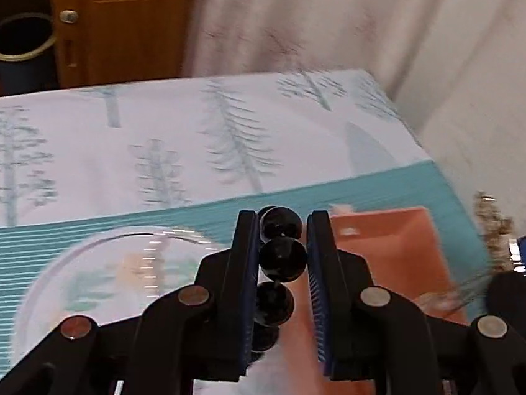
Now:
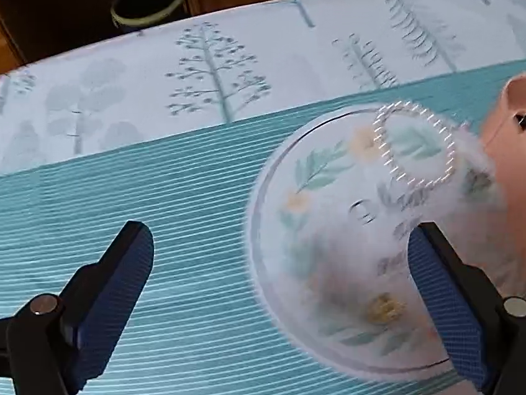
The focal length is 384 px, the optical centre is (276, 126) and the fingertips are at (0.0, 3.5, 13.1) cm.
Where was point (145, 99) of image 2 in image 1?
out of view
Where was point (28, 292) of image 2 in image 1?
out of view
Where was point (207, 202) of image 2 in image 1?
out of view
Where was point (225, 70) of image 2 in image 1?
[20, 166]
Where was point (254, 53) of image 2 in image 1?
[52, 151]
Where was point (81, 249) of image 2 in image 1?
out of view
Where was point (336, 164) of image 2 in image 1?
[101, 289]
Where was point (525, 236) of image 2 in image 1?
[300, 387]
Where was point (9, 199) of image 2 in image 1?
out of view
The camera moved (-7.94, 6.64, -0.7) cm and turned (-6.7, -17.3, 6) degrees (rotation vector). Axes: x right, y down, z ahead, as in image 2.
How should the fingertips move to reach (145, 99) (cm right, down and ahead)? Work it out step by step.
In image 1: out of view, so can't triangulate
Depth ≈ 31.9 cm
Right of the camera ≈ -11.3 cm
Down from the camera ≈ -2.4 cm
Offset = (right, down, depth) - fingertips = (-11.3, -2.4, 31.9) - (0.0, 3.5, 13.1) = (-11.3, -5.9, 18.8) cm
Would closing now pinch that exact spot? no
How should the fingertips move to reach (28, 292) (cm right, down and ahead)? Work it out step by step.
In image 1: out of view, so can't triangulate
Depth ≈ 21.9 cm
Right of the camera ≈ -18.1 cm
Down from the camera ≈ 12.1 cm
Offset = (right, down, depth) - fingertips = (-18.1, 12.1, 21.9) - (0.0, 3.5, 13.1) = (-18.1, 8.6, 8.8) cm
Would closing now pinch that exact spot? no
